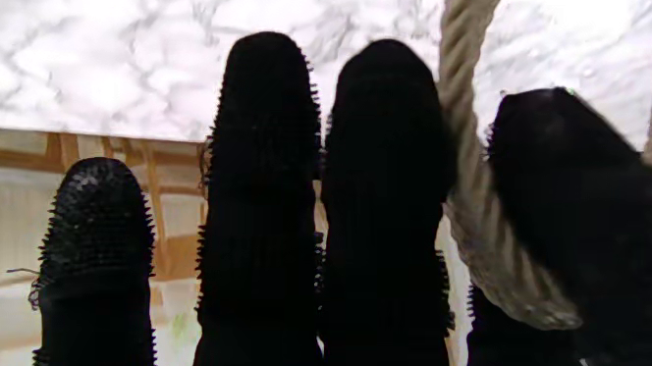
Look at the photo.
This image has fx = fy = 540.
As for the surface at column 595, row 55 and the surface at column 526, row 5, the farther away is the surface at column 595, row 55.
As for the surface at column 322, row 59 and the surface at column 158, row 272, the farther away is the surface at column 158, row 272.
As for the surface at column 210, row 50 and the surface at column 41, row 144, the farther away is the surface at column 41, row 144.
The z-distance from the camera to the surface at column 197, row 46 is 0.326 m.
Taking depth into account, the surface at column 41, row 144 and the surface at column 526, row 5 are 0.518 m apart.
